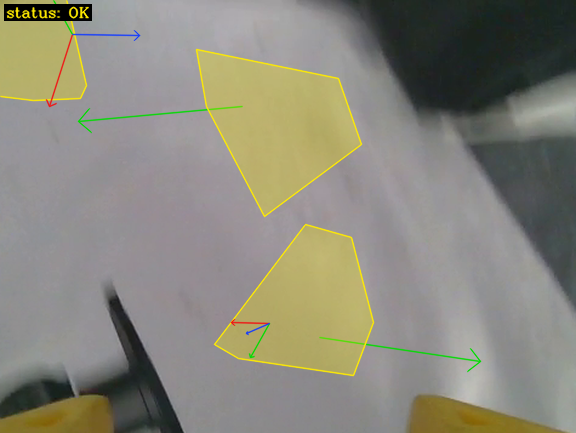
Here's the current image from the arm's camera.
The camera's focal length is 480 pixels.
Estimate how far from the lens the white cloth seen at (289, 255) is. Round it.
10in.
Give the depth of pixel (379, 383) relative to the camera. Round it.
9in.
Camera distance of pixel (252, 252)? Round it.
10in.
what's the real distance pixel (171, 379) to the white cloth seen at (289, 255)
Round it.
3in.
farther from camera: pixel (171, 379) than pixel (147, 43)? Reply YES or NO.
NO.
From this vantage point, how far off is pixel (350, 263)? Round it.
9in.
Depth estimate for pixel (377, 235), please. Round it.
10in.
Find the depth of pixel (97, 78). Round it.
11in.
